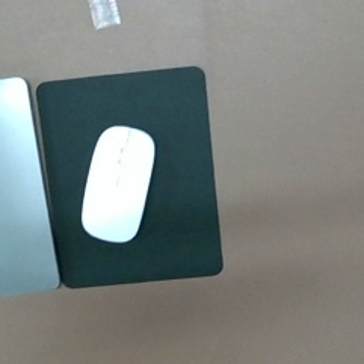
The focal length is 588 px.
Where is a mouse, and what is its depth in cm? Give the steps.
Location: (118, 183)
Edges: (105, 241), (129, 127)
Span in the image = sqrt((129 - 105)^2 + (241 - 127)^2) = 116 px
Actual span ≈ 11.3 cm
Distance = focal length * actual span / span in the image = 588 * 11.3 / 116 = 57.3 cm
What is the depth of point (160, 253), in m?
0.586
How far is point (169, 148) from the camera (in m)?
0.569
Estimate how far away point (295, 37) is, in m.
0.551
